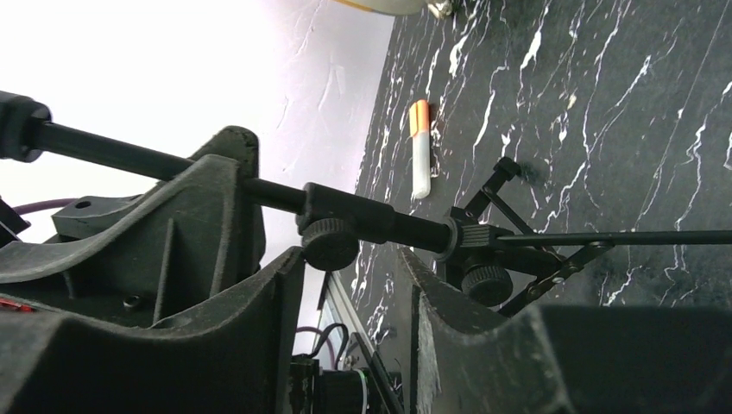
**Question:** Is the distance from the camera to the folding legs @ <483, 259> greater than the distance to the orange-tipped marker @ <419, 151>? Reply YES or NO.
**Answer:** NO

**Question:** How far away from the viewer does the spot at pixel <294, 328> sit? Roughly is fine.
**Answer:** about 122mm

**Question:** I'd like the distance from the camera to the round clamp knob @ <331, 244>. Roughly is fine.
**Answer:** about 135mm

